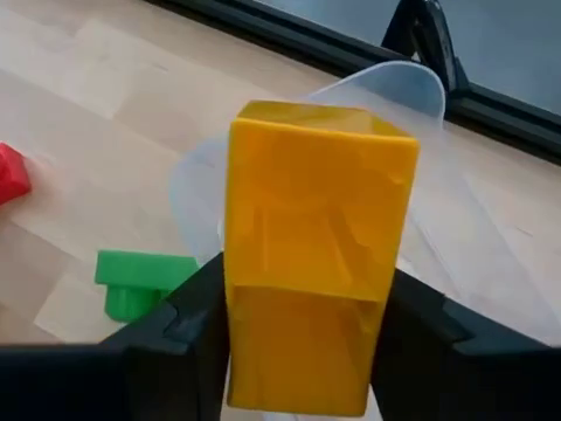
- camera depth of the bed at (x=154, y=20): bed not found
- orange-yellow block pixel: (x=313, y=253)
